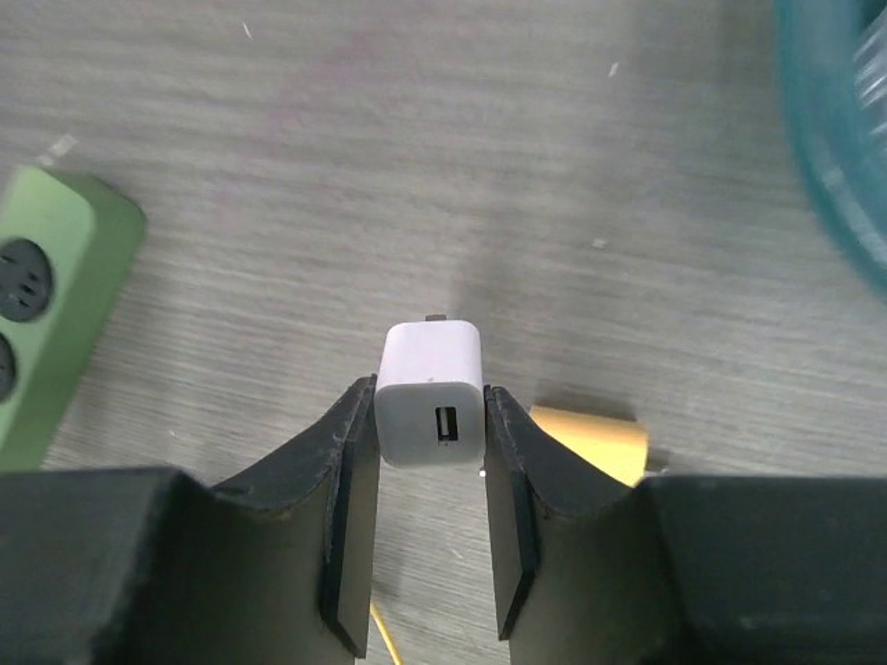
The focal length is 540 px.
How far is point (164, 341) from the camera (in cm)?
25.2
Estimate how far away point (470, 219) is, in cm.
21.6
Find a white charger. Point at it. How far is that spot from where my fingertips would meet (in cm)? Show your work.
Where the fingertips would meet: at (435, 397), depth ≈ 14.9 cm
White charger: at (430, 384), depth ≈ 12.0 cm
Ahead = object depth - fingertip depth = 12.0 - 14.9 = -2.9 cm
Right of the fingertips ≈ -0.1 cm
Down from the fingertips ≈ -0.6 cm
Distance = sqrt(ahead^2 + right^2 + down^2) = sqrt((-2.9)^2 + (-0.1)^2 + (-0.6)^2) = 3.0 cm
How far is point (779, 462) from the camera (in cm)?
19.8
